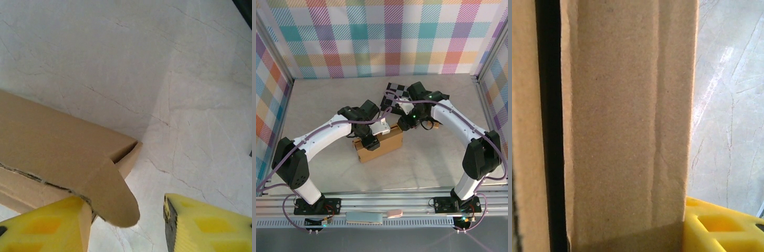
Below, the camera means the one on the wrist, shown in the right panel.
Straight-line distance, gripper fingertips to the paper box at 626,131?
around 0.052 m
